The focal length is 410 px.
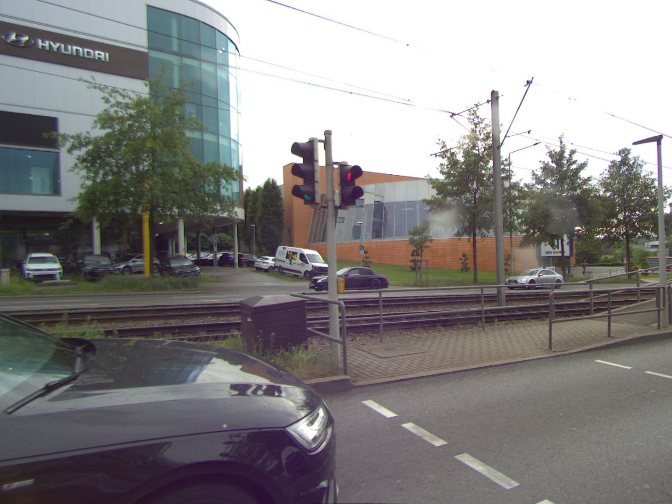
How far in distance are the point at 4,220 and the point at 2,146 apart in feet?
32.9

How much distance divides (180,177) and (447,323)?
59.7 ft

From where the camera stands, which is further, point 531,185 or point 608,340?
point 531,185

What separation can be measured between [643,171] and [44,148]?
54621mm

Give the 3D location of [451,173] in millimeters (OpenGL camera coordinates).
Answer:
(9347, 6096, -32848)

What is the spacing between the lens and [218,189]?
935 inches

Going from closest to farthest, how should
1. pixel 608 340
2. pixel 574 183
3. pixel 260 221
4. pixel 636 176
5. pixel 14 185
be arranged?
pixel 608 340 → pixel 14 185 → pixel 574 183 → pixel 636 176 → pixel 260 221

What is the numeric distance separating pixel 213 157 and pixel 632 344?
22.3 meters

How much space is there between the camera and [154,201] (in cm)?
2188

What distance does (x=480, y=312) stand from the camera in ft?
34.9

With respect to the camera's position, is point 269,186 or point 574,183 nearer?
point 574,183

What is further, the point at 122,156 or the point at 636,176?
the point at 636,176

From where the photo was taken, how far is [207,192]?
921 inches

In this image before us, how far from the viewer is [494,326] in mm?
8529

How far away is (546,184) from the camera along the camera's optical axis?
39.7m

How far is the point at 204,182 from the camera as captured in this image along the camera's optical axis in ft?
78.0

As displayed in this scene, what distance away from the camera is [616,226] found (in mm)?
42058

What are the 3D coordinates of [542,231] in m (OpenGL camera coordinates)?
(19.38, 1.83, -37.63)

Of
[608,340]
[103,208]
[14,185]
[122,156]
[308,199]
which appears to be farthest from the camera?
[14,185]

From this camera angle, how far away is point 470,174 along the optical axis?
31157 mm

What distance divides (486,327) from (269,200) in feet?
174

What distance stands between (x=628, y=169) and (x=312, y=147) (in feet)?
166

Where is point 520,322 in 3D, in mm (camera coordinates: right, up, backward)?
(4156, -1534, -9041)
